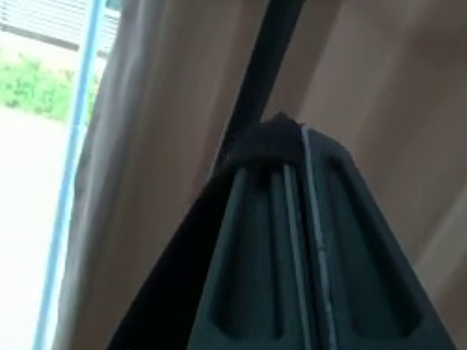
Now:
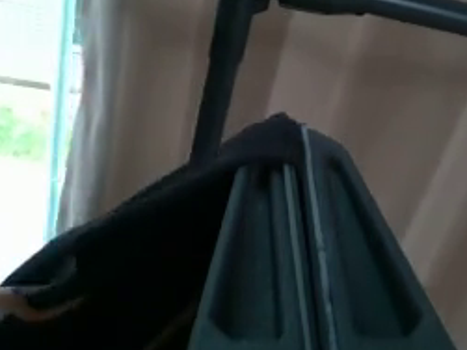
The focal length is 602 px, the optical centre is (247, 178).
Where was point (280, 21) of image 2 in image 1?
out of view
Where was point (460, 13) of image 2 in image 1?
out of view
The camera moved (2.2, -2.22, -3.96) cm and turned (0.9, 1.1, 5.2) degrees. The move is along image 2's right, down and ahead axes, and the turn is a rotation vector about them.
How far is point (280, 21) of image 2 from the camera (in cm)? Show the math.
Match in image 1: out of view, so can't triangulate
Estimated depth ≈ 55.7 cm
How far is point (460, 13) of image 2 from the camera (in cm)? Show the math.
Match in image 1: out of view, so can't triangulate
Estimated depth ≈ 35.5 cm
